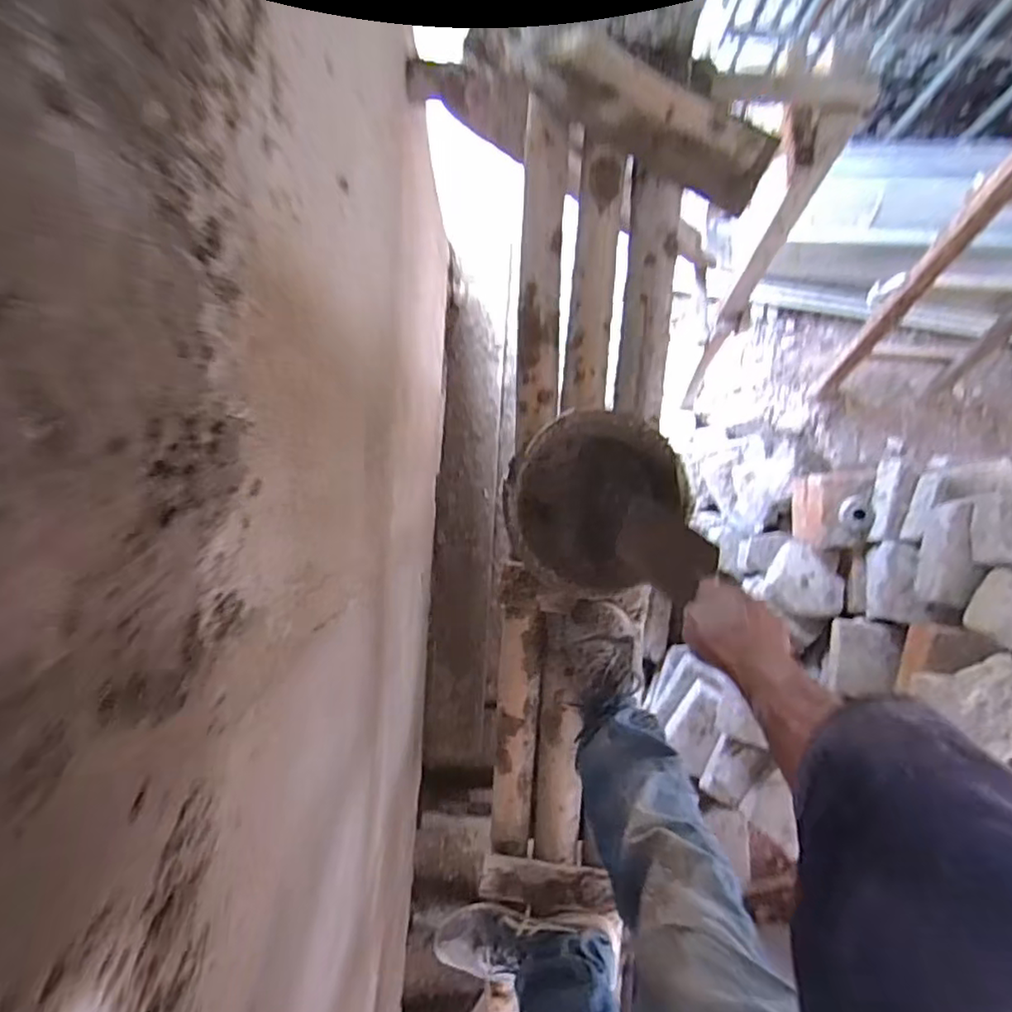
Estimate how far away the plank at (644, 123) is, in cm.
93.2
